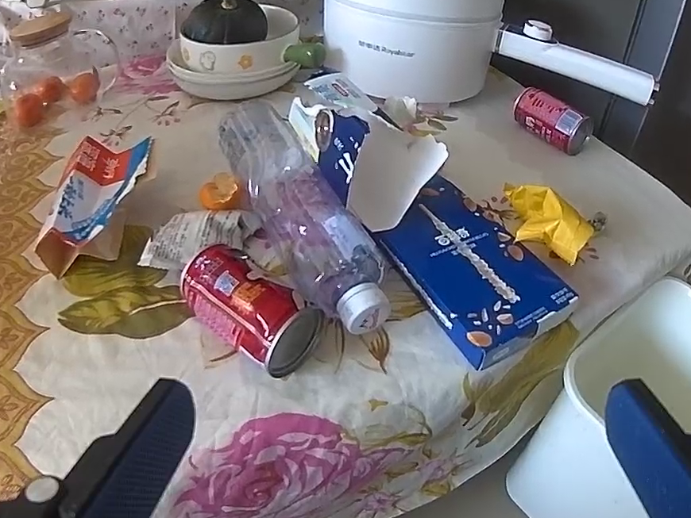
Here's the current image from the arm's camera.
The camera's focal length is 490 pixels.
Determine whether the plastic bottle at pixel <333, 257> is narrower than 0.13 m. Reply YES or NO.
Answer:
YES
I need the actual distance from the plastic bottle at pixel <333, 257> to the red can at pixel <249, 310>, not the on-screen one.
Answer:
0.063 m
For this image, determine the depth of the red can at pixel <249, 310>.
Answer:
0.269 m
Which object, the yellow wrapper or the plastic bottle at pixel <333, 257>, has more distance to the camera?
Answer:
the yellow wrapper
